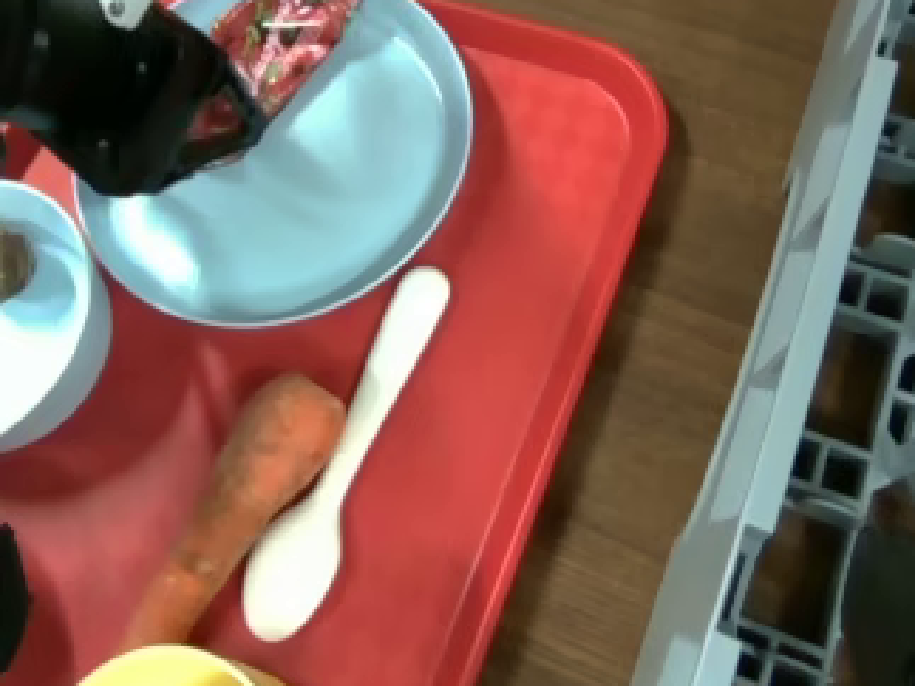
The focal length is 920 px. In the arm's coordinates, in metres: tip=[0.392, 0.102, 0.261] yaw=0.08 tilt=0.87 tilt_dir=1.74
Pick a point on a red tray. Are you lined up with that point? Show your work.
Red tray: at (92, 494)
Spot straight below the gripper: (500, 627)
Gap right in the picture: about -0.168 m
Gap up in the picture: about 0.049 m
Picture right, in the arm's axes = (cos(yaw), sin(yaw)) = (cos(0.08), sin(0.08)) = (0.997, 0.080)
Picture up, in the arm's axes = (-sin(yaw), cos(yaw)) = (-0.080, 0.997)
Move = gap right * picture right + gap up * picture up = -0.168 * (0.997, 0.080) + 0.049 * (-0.080, 0.997) = (-0.171, 0.035) m
New position = tip + move = (0.392, 0.102) + (-0.171, 0.035) = (0.221, 0.137) m
Length of the move = sqrt((-0.171)^2 + 0.035^2) = 0.175 m
Lined up (within 0.02 m)? 0.175 >= 0.02, so no
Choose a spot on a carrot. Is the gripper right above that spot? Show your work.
Carrot: at (287, 429)
Spot straight below the gripper: (500, 627)
Gap right in the picture: about -0.077 m
Gap up in the picture: about 0.066 m
Picture right, in the arm's axes = (cos(yaw), sin(yaw)) = (cos(0.08), sin(0.08)) = (0.997, 0.080)
Picture up, in the arm's axes = (-sin(yaw), cos(yaw)) = (-0.080, 0.997)
Move = gap right * picture right + gap up * picture up = -0.077 * (0.997, 0.080) + 0.066 * (-0.080, 0.997) = (-0.082, 0.060) m
New position = tip + move = (0.392, 0.102) + (-0.082, 0.060) = (0.310, 0.162) m
Length of the move = sqrt((-0.082)^2 + 0.060^2) = 0.102 m
Lined up (within 0.02 m)? 0.102 >= 0.02, so no
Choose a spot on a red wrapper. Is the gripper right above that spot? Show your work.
Red wrapper: at (281, 29)
Spot straight below the gripper: (500, 627)
Gap right in the picture: about -0.089 m
Gap up in the picture: about 0.237 m
Picture right, in the arm's axes = (cos(yaw), sin(yaw)) = (cos(0.08), sin(0.08)) = (0.997, 0.080)
Picture up, in the arm's axes = (-sin(yaw), cos(yaw)) = (-0.080, 0.997)
Move = gap right * picture right + gap up * picture up = -0.089 * (0.997, 0.080) + 0.237 * (-0.080, 0.997) = (-0.108, 0.229) m
New position = tip + move = (0.392, 0.102) + (-0.108, 0.229) = (0.284, 0.331) m
Length of the move = sqrt((-0.108)^2 + 0.229^2) = 0.253 m
Lined up (within 0.02 m)? 0.253 >= 0.02, so no
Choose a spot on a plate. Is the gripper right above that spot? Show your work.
Plate: at (270, 239)
Spot straight below the gripper: (500, 627)
Gap right in the picture: about -0.100 m
Gap up in the picture: about 0.158 m
Picture right, in the arm's axes = (cos(yaw), sin(yaw)) = (cos(0.08), sin(0.08)) = (0.997, 0.080)
Picture up, in the arm's axes = (-sin(yaw), cos(yaw)) = (-0.080, 0.997)
Move = gap right * picture right + gap up * picture up = -0.100 * (0.997, 0.080) + 0.158 * (-0.080, 0.997) = (-0.112, 0.150) m
New position = tip + move = (0.392, 0.102) + (-0.112, 0.150) = (0.280, 0.252) m
Length of the move = sqrt((-0.112)^2 + 0.150^2) = 0.187 m
Lined up (within 0.02 m)? 0.187 >= 0.02, so no
